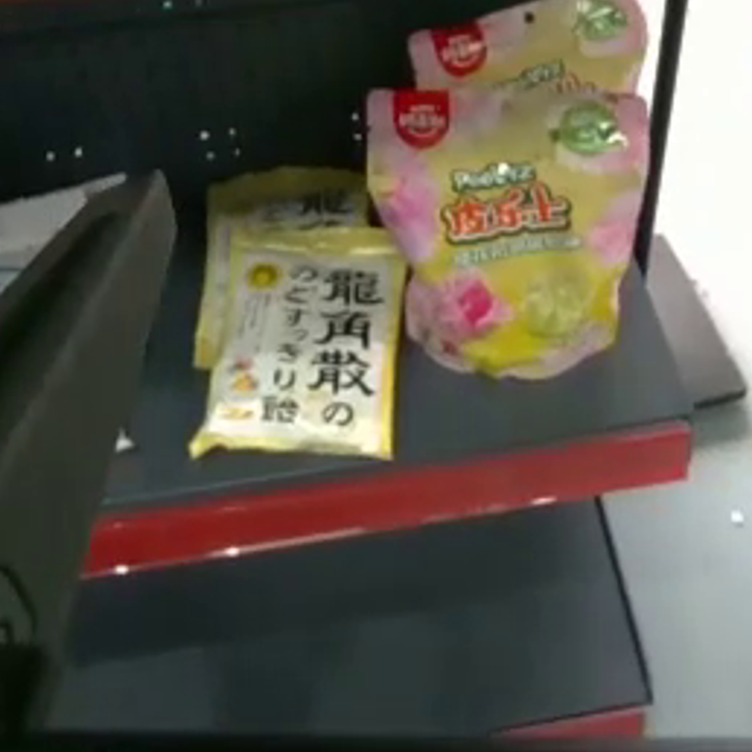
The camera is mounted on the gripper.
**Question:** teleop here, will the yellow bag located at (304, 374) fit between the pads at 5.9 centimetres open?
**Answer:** nope

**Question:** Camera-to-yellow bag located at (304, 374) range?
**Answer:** 64.3 centimetres

